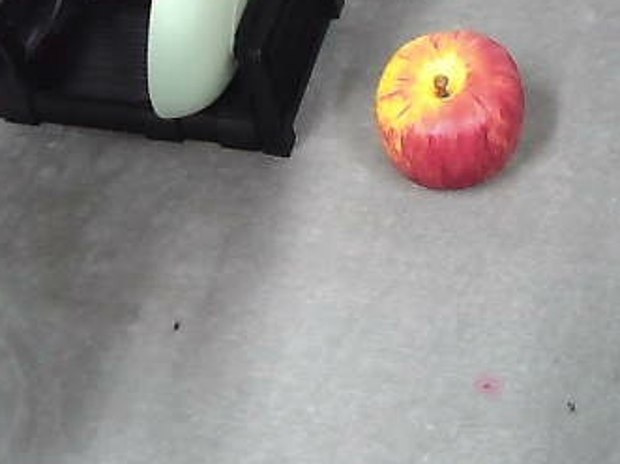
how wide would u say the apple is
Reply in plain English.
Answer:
I'd put it at 6.8 centimetres.
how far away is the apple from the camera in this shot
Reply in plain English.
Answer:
Its depth is about 39.4 centimetres.
